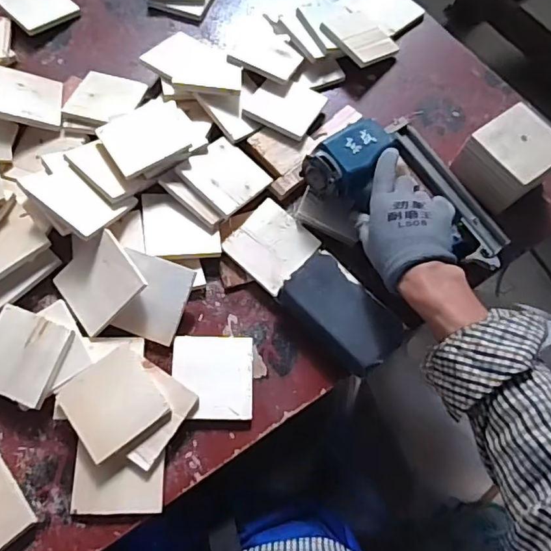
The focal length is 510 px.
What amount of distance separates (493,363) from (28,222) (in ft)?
1.67

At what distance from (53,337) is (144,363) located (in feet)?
0.33

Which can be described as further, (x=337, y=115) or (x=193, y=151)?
(x=337, y=115)

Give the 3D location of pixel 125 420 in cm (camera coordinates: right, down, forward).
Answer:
(-15.2, 14.6, 50.8)

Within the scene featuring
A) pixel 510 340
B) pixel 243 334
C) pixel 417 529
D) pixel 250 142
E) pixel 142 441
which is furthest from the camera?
pixel 417 529

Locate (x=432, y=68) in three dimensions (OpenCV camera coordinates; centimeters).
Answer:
(22.7, -29.9, 75.1)

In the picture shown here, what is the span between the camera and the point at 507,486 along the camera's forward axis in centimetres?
40.2

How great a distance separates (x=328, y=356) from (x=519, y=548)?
0.26 metres

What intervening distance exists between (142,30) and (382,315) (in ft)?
1.78

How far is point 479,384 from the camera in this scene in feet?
1.42

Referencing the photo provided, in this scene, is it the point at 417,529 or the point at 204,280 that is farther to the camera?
the point at 417,529

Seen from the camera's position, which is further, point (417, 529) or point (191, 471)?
point (417, 529)

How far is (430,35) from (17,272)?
665 millimetres

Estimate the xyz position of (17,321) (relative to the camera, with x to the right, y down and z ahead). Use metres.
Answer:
(-0.284, 0.051, 0.546)

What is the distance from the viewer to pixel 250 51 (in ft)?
2.31

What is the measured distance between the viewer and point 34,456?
0.52 metres

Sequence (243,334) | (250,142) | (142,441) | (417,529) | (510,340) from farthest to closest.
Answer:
1. (417,529)
2. (250,142)
3. (243,334)
4. (142,441)
5. (510,340)

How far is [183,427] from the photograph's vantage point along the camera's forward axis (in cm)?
54.5

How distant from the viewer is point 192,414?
1.766 ft

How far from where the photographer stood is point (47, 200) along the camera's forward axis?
57.4 cm

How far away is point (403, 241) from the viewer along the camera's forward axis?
1.736 ft

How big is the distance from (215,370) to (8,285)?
0.25 m

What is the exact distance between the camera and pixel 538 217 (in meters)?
0.66
